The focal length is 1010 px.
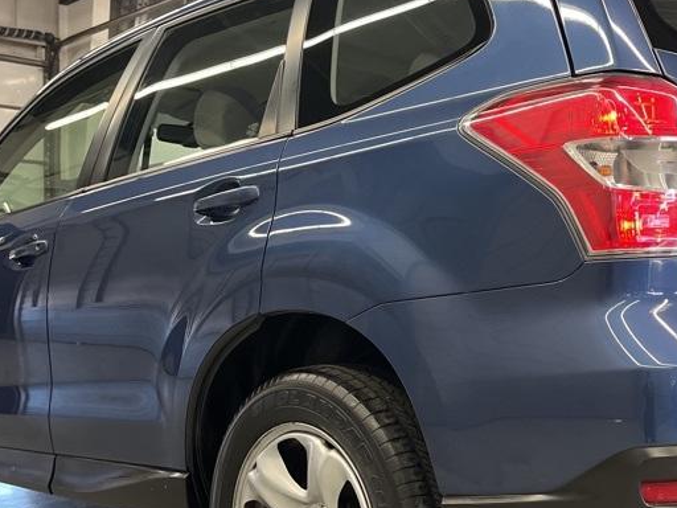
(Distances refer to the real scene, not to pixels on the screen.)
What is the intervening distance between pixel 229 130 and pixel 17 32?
549 inches

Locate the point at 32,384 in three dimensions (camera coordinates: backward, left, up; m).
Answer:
(-2.97, 0.87, -0.38)

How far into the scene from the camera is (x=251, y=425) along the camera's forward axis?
217cm

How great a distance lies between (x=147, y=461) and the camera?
8.19 feet

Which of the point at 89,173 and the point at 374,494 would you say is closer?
the point at 374,494

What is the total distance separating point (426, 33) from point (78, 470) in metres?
1.52

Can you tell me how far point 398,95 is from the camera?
2031 millimetres

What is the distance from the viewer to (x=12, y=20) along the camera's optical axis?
15524 mm

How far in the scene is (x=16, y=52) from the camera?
51.0ft

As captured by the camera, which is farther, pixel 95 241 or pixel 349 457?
pixel 95 241

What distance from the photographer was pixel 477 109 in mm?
1840

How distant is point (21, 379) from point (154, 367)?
741 mm

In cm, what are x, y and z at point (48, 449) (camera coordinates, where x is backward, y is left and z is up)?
(-290, 81, -55)

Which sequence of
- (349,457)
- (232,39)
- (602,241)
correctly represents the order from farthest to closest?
(232,39), (349,457), (602,241)

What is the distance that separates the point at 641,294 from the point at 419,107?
60 centimetres

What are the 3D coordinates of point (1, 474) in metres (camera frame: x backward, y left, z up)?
(-3.12, 1.01, -0.67)

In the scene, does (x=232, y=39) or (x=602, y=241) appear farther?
(x=232, y=39)

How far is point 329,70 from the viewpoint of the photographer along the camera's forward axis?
229cm

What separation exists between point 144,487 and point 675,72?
157 centimetres

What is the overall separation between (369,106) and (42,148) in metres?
1.69

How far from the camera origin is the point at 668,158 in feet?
5.41

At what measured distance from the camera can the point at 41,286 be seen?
296 centimetres

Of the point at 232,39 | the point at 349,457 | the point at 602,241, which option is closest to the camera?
the point at 602,241
